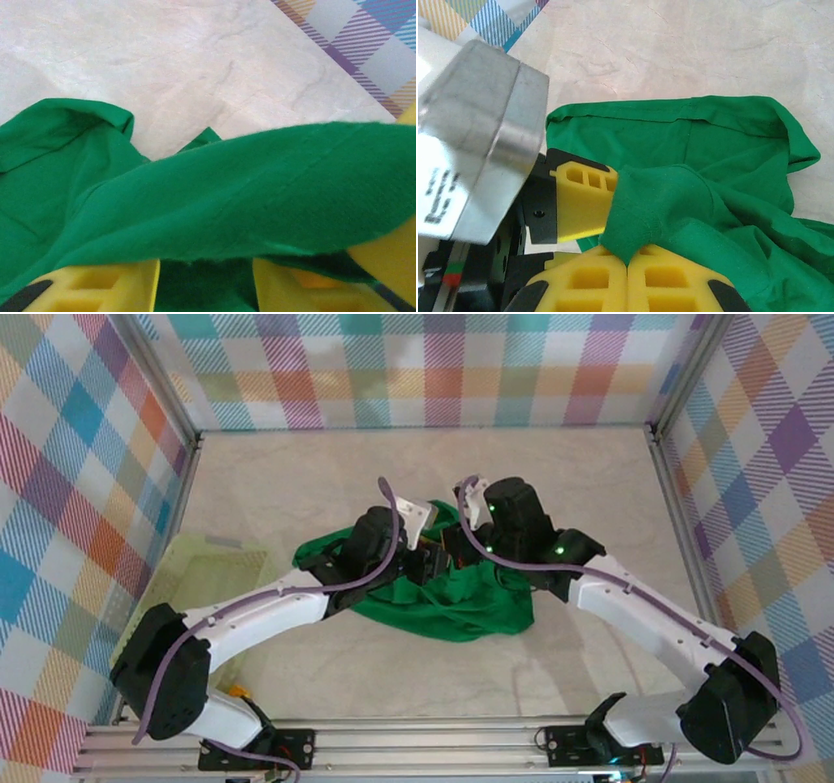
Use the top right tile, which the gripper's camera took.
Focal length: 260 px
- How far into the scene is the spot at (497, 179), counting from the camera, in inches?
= 2.7
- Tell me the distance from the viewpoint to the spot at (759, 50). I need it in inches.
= 14.4
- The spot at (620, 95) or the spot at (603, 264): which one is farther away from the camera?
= spot at (620, 95)
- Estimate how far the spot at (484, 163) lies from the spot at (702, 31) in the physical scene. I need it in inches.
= 17.5
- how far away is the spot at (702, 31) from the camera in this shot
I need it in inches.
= 16.5
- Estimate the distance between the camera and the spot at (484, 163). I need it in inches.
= 2.5
